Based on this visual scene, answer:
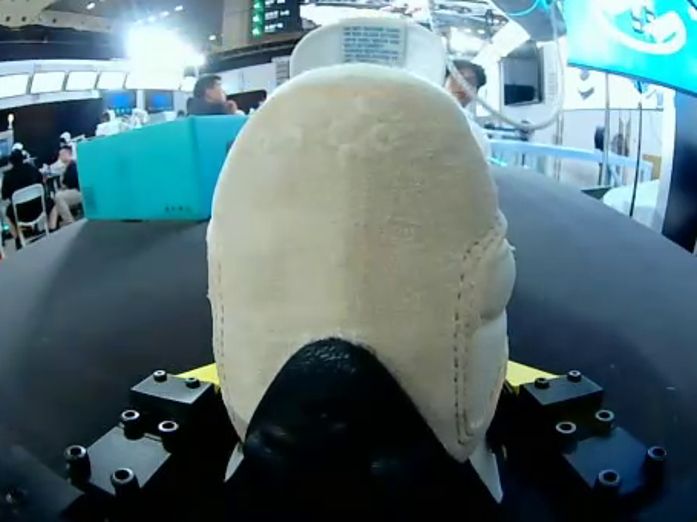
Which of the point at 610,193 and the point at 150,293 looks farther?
the point at 610,193

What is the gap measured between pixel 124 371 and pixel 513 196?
55.8 cm

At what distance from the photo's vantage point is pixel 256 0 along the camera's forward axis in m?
5.011

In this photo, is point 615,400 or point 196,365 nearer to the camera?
point 615,400

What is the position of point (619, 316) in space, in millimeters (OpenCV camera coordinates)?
(186, 43, 164)

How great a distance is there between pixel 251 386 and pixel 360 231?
0.123 ft

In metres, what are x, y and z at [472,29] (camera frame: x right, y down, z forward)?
(2.241, -4.234, 4.524)

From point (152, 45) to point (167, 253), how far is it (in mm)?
6801

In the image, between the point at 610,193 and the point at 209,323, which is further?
the point at 610,193

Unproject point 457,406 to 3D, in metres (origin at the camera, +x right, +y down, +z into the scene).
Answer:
(0.020, 0.028, 0.054)

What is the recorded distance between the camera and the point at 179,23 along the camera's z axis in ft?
15.032

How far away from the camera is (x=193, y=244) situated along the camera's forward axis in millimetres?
327

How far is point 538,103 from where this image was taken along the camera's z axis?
403.7 centimetres

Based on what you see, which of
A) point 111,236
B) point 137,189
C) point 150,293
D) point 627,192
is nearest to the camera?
point 150,293

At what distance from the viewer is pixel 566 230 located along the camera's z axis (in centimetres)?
32.8

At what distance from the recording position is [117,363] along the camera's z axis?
0.148 m

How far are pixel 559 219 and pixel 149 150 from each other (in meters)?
0.571

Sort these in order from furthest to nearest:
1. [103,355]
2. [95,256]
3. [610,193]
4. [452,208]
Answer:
[610,193] > [95,256] > [103,355] > [452,208]

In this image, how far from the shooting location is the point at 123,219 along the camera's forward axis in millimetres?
425

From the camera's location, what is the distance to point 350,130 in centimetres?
5.0

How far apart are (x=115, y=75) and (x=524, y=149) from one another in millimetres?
6477

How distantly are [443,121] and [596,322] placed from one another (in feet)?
0.646

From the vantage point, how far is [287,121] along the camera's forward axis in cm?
5.2
